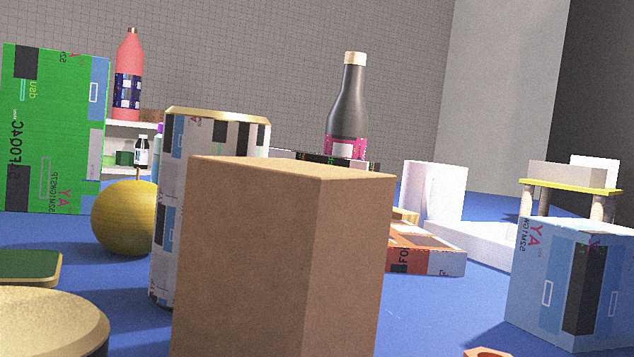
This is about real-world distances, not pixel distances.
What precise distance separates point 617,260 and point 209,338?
256 mm

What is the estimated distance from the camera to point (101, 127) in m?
0.555

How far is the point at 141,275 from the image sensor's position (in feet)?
1.242

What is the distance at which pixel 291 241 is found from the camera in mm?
214

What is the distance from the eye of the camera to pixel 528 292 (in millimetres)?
356

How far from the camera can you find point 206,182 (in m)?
0.236

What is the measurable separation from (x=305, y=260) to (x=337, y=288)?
0.031 m

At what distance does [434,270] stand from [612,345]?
0.166 m

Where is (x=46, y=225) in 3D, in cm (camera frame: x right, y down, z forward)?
(-25.4, 4.4, 49.5)

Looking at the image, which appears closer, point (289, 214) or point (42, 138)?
point (289, 214)

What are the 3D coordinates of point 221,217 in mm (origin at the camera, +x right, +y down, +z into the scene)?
(-42, 17, 232)

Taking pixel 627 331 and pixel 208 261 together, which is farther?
pixel 627 331

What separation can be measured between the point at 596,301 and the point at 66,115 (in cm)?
50.1

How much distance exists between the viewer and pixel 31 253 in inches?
14.71

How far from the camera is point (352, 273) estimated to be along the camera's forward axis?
245 millimetres

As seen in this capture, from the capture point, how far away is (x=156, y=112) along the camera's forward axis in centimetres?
209.6

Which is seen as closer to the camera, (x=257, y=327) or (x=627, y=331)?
(x=257, y=327)
